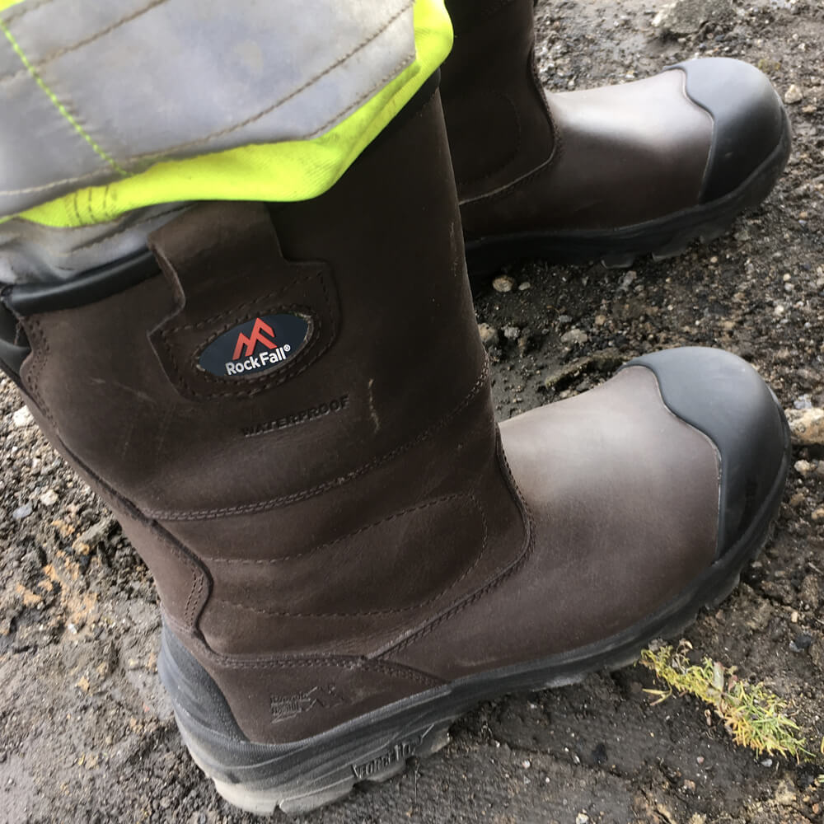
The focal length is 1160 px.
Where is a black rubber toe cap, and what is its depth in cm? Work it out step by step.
Location: (731, 429)
Endpoints: (691, 347), (765, 525)
Span in pixels = sqrt((765 - 691)^2 + (525 - 347)^2) = 193 px
Physical span ≈ 10.0 cm
Distance from the camera = focal length * physical span / span in pixels = 1160 * 10.0 / 193 = 60.1 cm
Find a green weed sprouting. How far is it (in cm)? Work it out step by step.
Location: (728, 699)
Endpoints: (643, 650), (812, 754)
Span in pixels = sqrt((812 - 643)^2 + (754 - 650)^2) = 198 px
Physical span ≈ 10.3 cm
Distance from the camera = focal length * physical span / span in pixels = 1160 * 10.3 / 198 = 60.3 cm
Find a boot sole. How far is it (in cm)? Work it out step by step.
Location: (440, 704)
Endpoints: (217, 788), (766, 536)
Span in pixels = sqrt((766 - 217)^2 + (788 - 536)^2) = 604 px
Physical span ≈ 31.3 cm
Distance from the camera = focal length * physical span / span in pixels = 1160 * 31.3 / 604 = 60.1 cm
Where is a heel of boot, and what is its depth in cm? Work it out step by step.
Location: (299, 759)
Endpoints: (178, 727), (442, 746)
Span in pixels = sqrt((442 - 178)^2 + (746 - 727)^2) = 265 px
Physical span ≈ 13.6 cm
Distance from the camera = focal length * physical span / span in pixels = 1160 * 13.6 / 265 = 59.5 cm
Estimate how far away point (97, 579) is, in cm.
73.1
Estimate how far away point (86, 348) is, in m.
0.41
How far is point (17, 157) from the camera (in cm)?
35.8
